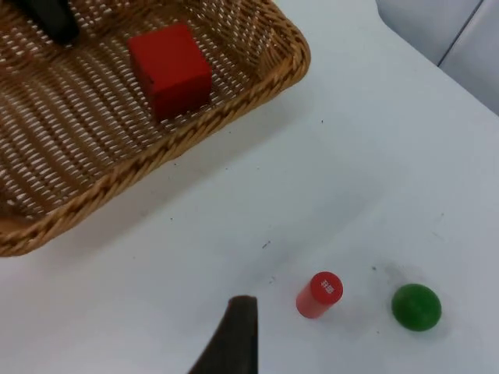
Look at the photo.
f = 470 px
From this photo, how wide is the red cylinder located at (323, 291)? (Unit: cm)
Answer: The red cylinder located at (323, 291): about 2.5 centimetres.
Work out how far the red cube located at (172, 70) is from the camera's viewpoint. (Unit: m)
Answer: Maybe 0.462 metres.
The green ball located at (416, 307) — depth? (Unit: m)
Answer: 0.429 metres.
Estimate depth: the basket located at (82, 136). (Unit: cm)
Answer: Roughly 49.2 centimetres.
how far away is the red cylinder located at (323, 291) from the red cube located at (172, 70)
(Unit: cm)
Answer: That's roughly 25.2 centimetres.
